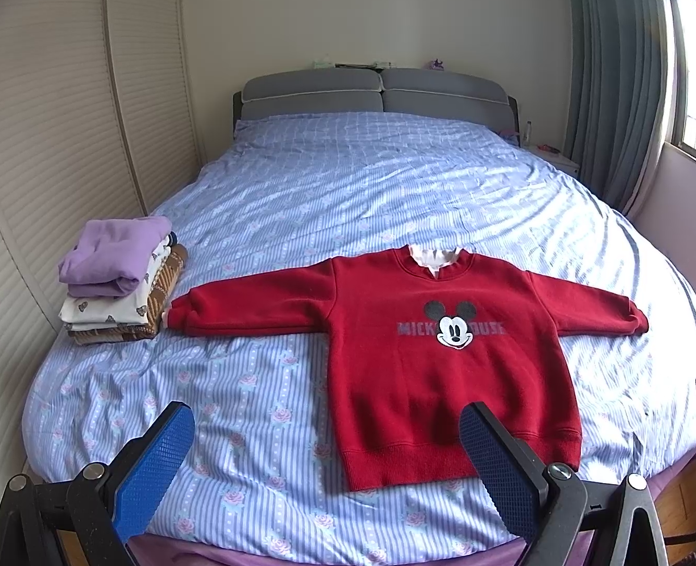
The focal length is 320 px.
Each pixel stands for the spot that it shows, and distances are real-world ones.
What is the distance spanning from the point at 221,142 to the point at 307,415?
2399 mm

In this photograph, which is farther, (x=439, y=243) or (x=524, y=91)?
(x=524, y=91)

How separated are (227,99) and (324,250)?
207.5cm

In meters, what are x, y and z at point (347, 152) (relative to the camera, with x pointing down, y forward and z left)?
(-0.528, 1.225, -0.003)

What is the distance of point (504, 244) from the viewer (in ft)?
2.104

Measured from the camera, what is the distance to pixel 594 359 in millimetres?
415

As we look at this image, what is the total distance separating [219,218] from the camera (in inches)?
30.19

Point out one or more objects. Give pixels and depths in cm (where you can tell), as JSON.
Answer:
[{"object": "small red Mickey Mouse sweatshirt", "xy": [435, 345], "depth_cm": 44.6}, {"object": "louvred wardrobe", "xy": [18, 168]}, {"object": "blue striped sheet", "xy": [383, 204], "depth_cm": 78.2}]

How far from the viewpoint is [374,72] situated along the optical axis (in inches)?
70.00

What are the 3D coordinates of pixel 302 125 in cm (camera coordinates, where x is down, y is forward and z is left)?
(-86.0, 158.5, 23.0)

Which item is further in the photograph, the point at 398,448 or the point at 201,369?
the point at 201,369

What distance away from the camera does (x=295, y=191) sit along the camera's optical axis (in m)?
0.875

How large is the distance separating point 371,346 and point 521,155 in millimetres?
1545

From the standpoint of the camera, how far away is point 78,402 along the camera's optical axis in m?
0.356

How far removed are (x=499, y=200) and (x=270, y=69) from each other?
1911 mm

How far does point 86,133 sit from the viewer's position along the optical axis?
3.240 feet

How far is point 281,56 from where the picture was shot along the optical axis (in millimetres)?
1816
